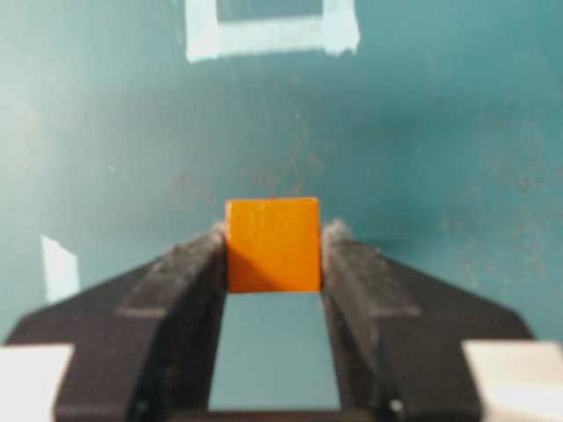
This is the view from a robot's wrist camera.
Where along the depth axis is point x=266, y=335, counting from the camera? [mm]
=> 209mm
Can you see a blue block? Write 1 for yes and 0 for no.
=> 0
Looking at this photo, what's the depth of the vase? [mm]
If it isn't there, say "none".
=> none
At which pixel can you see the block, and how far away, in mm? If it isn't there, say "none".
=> x=273, y=245, 145mm
